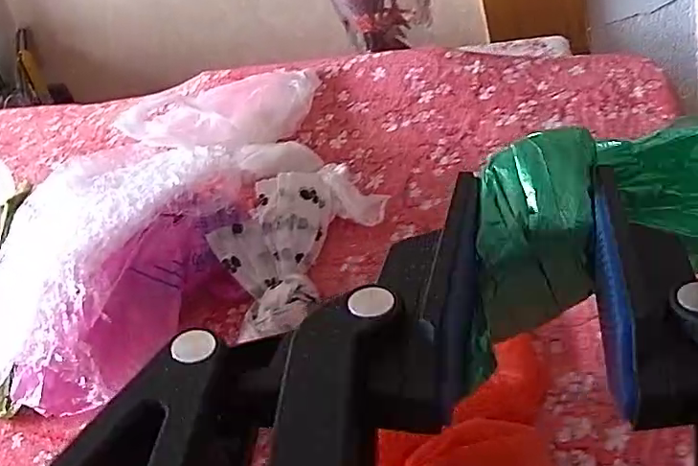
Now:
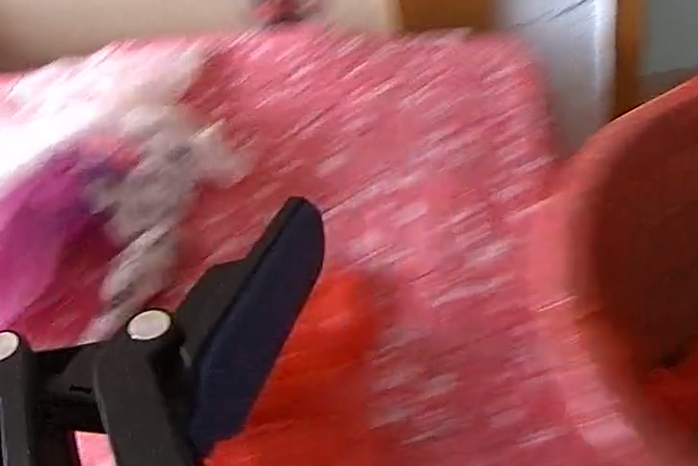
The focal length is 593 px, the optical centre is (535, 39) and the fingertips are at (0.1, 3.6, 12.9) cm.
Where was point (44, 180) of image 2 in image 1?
[158, 228]
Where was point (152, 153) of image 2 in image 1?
[276, 196]
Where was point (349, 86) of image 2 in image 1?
[483, 109]
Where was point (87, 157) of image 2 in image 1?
[205, 202]
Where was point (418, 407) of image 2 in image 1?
[598, 460]
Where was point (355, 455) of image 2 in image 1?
out of view
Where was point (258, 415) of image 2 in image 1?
out of view
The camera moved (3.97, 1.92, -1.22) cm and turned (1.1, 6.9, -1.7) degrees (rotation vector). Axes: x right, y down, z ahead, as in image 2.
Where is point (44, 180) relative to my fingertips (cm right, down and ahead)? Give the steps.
In image 1: (158, 228)
Lens distortion: too large to triangulate
Depth ≈ 21.5 cm
Right of the camera ≈ -24.8 cm
Down from the camera ≈ 7.1 cm
Offset = (right, down, depth) - fingertips = (-24.8, 7.1, 21.5) - (0.1, 3.6, 12.9) = (-24.9, 3.5, 8.6) cm
Between the fingers? no
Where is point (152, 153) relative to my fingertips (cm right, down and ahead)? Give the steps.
In image 1: (276, 196)
Lens distortion: too large to triangulate
Depth ≈ 26.8 cm
Right of the camera ≈ -20.8 cm
Down from the camera ≈ 6.2 cm
Offset = (right, down, depth) - fingertips = (-20.8, 6.2, 26.8) - (0.1, 3.6, 12.9) = (-20.9, 2.6, 13.9) cm
Between the fingers? no
